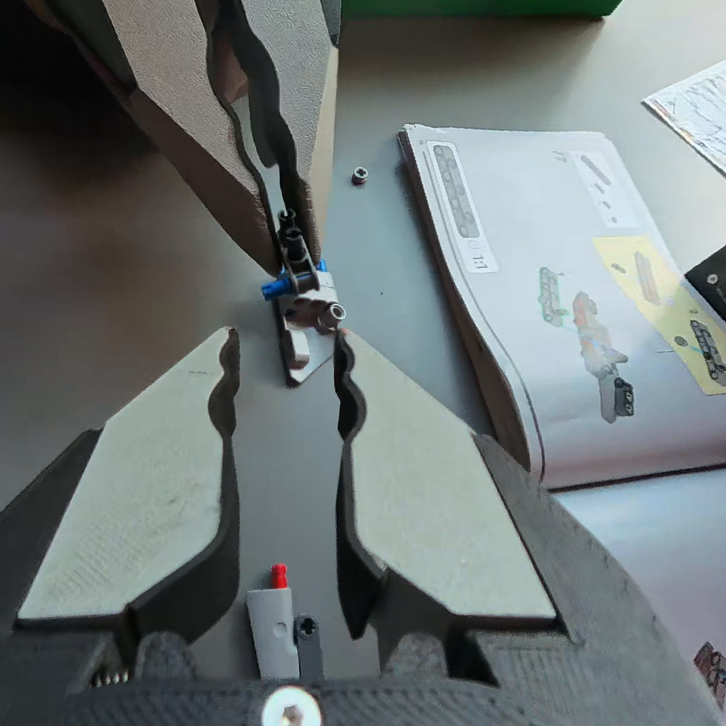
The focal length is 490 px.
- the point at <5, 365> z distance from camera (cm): 17
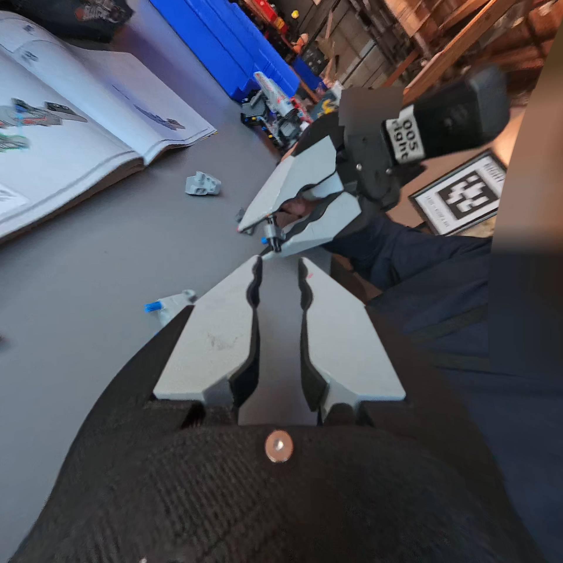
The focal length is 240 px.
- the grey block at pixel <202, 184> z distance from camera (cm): 25
